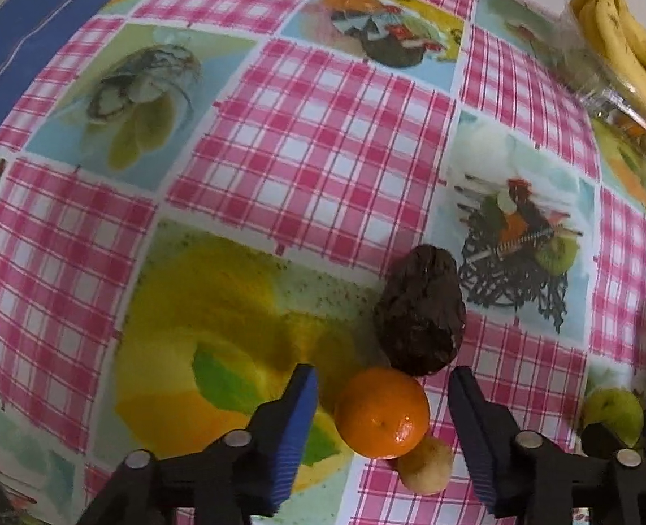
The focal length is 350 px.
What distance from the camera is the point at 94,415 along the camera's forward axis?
4.81 inches

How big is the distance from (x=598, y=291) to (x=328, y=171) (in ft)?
0.614

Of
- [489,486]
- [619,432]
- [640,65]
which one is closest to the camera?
[489,486]

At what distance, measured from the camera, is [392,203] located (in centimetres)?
16.9

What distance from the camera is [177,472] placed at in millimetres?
67

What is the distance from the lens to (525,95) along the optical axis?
0.675 feet

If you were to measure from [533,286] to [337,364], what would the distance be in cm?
11.8

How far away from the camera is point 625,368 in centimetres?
16.2

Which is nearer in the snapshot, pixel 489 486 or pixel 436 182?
pixel 489 486

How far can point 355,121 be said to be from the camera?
178mm

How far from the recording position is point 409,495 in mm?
130

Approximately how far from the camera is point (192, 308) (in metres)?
0.143

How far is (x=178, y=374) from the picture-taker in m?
0.134

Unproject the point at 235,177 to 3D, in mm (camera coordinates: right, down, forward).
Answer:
(-43, -41, 161)

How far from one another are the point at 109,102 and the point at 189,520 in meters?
0.223

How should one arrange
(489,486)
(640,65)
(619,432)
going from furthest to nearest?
(640,65) → (619,432) → (489,486)

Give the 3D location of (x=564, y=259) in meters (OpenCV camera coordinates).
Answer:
(0.146, -0.004, 0.175)

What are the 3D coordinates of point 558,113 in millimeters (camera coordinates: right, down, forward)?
(179, -122, 208)

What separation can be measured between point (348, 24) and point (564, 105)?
185 mm

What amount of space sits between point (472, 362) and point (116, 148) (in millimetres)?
215

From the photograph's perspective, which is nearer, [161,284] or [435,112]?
[161,284]

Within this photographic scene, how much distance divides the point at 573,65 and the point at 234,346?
324 millimetres

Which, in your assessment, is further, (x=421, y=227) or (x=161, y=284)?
(x=421, y=227)
